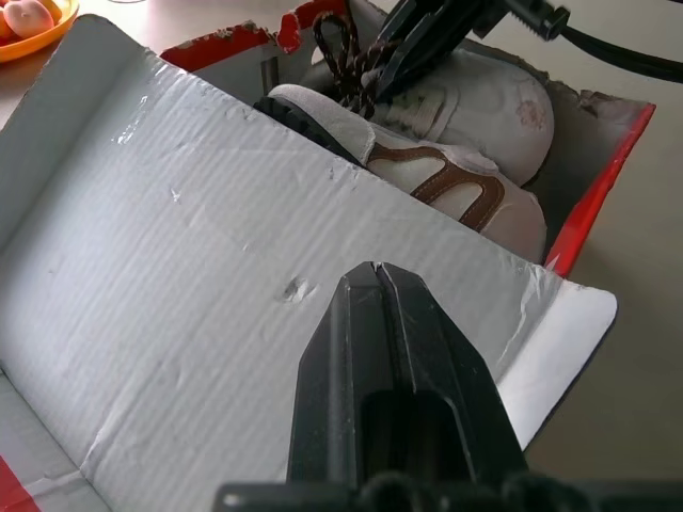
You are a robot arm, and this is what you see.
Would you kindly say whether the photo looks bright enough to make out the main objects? Yes, it's bright enough.
Give me the range from the camera to pixel (545,321). Use centimeters. Digits only. 11.0
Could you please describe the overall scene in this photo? An open cardboard box with red edges holds a pair of light-coloured shoes, one with brown trim. A black gripper is in the foreground over the box's lid, and another black gripper reaches in near the dark laces at the top. Part of an orange dish with round items in it shows in the upper left corner.
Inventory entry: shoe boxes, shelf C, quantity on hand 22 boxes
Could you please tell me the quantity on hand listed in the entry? 22 boxes
What's the additional depth of the shoes @ (470,192) compared with pixel (432,360) in centimeters? Digits only. 11.8
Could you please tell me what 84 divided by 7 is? It's 12.
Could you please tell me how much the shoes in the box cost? I'm sorry, but the price can't be told from this photo.
